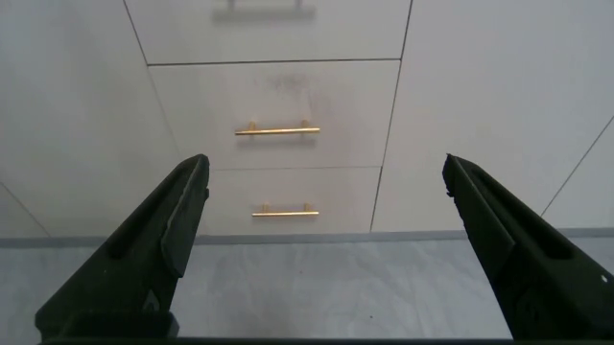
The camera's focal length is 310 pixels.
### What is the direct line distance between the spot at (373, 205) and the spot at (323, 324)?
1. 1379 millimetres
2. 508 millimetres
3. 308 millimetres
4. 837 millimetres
3

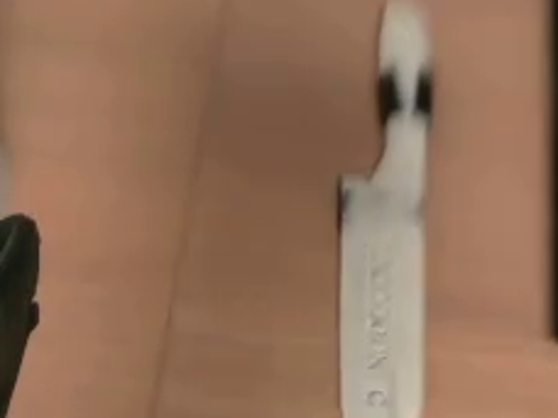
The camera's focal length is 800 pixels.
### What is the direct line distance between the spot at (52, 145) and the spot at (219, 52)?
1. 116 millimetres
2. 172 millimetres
1

